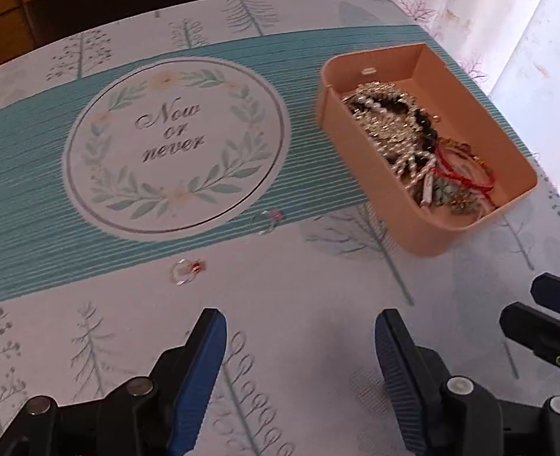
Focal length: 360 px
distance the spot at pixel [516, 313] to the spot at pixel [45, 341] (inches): 11.5
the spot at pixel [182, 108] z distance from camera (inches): 12.1
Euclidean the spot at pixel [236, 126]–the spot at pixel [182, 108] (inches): 2.2
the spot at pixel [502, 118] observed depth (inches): 13.0
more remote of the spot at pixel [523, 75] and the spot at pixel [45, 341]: spot at pixel [523, 75]
